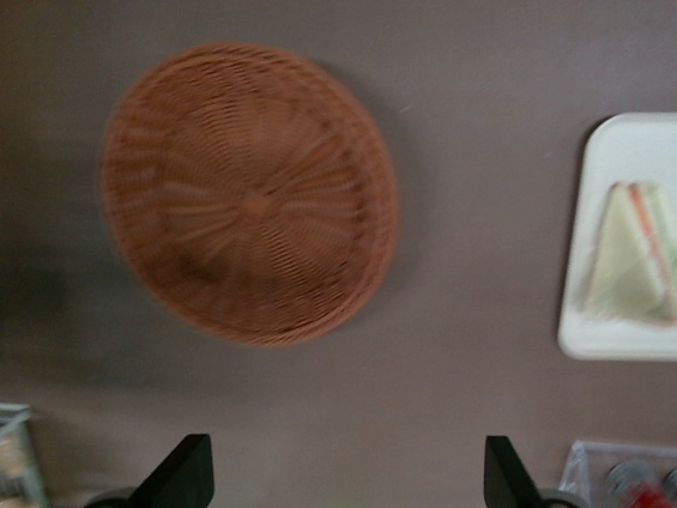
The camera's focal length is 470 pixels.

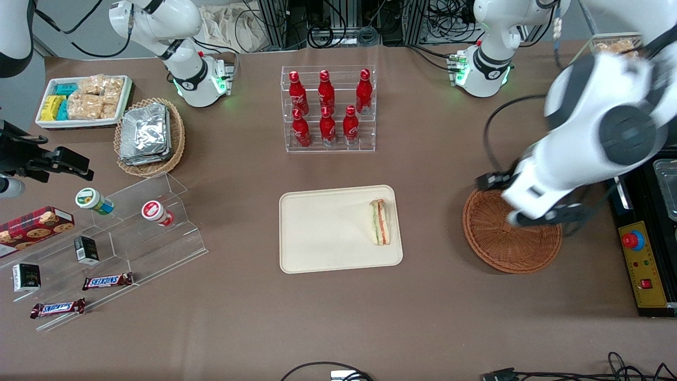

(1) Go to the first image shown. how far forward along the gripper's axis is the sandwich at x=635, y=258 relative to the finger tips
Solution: Around 13.4 in
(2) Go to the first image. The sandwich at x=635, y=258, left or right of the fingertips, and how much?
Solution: Right: 11.0 in
